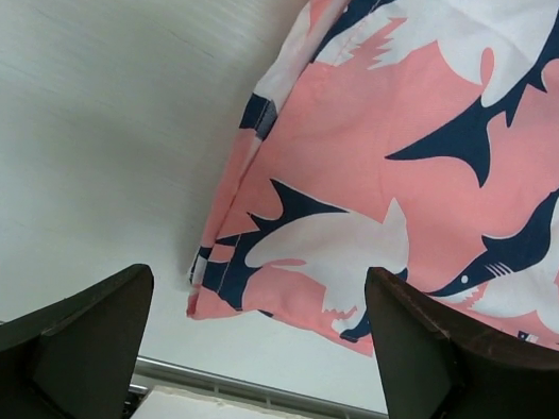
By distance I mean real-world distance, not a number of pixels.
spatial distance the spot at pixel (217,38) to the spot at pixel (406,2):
3 inches
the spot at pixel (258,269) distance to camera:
8 inches
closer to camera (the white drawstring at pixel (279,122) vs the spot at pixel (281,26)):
white drawstring not found
